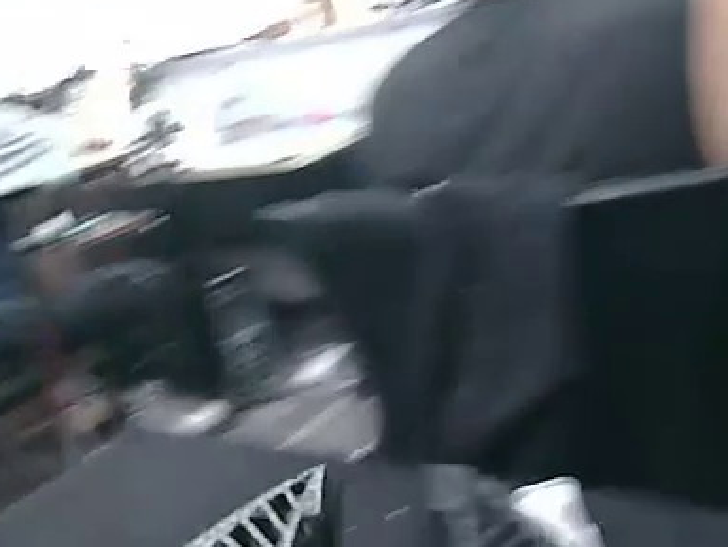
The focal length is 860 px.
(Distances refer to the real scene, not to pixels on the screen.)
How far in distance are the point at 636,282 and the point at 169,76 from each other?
2399 millimetres

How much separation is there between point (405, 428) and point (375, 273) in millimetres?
124

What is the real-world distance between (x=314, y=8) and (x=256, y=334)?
105.6 cm

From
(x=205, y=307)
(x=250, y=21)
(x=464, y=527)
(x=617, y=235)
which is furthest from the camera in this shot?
(x=250, y=21)

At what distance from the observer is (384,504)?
0.56 m

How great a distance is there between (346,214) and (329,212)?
0.02 m

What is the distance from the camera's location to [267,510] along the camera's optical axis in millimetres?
113

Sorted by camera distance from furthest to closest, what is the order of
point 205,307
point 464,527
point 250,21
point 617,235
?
point 250,21, point 205,307, point 617,235, point 464,527

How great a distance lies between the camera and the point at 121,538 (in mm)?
607

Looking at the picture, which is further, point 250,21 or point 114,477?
point 250,21

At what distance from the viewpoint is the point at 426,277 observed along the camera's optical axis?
63.6cm

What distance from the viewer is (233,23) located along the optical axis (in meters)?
2.85

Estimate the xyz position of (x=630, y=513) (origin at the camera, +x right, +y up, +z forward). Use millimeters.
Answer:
(157, -142, 493)

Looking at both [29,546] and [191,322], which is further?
[191,322]

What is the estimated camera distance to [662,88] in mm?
600

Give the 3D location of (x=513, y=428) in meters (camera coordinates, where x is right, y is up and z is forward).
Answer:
(0.110, -0.115, 0.624)

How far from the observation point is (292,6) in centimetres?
272.7

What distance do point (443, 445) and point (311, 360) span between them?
5.201 feet

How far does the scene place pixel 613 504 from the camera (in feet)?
1.65

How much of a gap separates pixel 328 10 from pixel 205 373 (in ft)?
3.82

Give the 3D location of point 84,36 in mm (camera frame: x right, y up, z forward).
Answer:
(-955, 804, 3074)

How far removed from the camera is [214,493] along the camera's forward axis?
0.63 m
